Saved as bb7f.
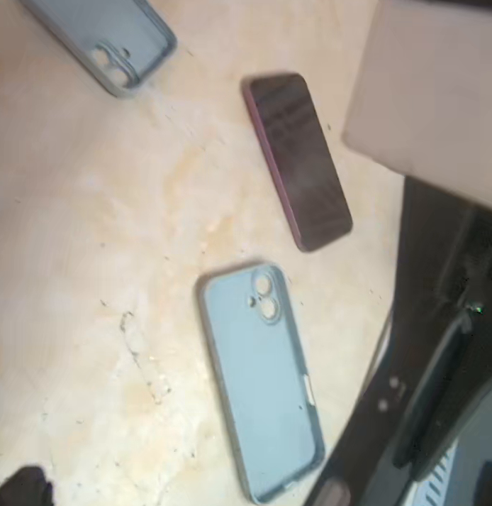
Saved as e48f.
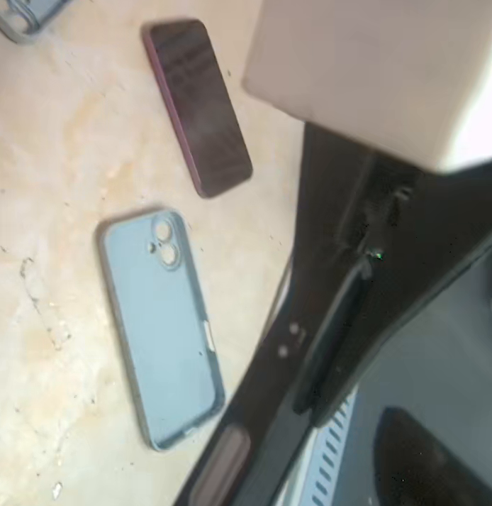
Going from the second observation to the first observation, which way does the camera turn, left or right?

Left.

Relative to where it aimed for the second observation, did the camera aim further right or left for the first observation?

Left.

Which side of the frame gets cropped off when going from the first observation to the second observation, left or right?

Left.

